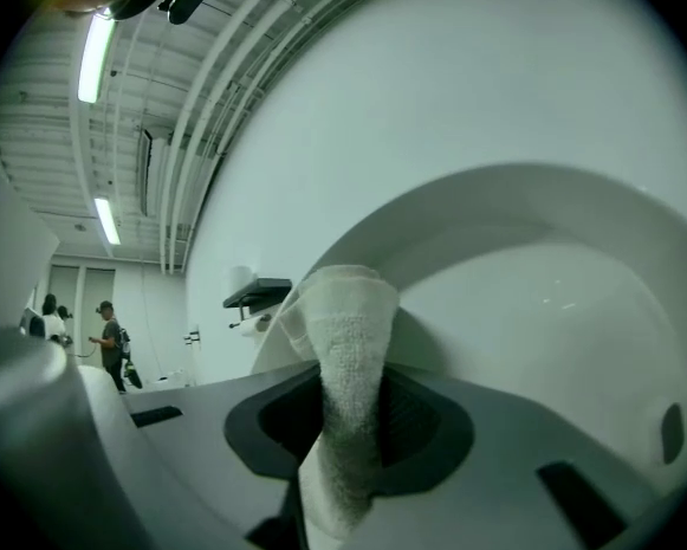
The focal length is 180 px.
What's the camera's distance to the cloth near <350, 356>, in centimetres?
Roughly 8 centimetres
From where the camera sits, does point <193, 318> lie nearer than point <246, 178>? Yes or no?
No
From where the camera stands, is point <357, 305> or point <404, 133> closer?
Point <357, 305>
